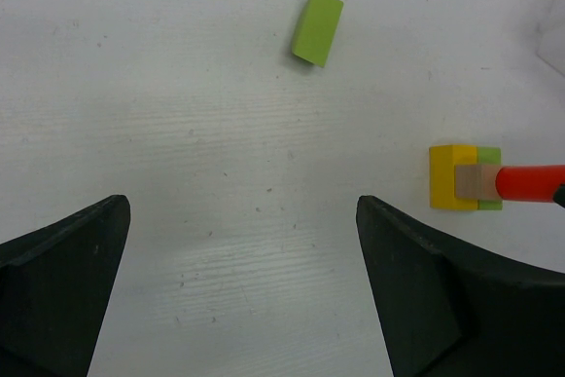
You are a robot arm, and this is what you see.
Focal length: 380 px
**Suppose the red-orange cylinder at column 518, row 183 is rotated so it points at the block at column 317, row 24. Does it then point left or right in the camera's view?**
left

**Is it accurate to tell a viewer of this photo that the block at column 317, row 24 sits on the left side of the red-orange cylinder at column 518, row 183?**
yes

